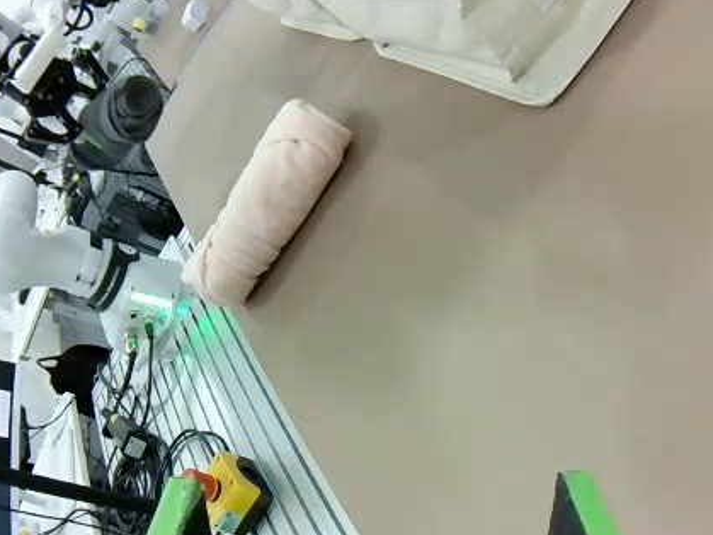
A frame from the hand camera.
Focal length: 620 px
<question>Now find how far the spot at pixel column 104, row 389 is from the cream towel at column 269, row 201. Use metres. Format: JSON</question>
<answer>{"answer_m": 0.816}</answer>
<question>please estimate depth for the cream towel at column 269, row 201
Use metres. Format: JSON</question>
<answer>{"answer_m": 0.576}</answer>
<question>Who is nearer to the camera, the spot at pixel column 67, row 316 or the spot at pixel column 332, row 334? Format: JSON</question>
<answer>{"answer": "spot at pixel column 332, row 334"}</answer>
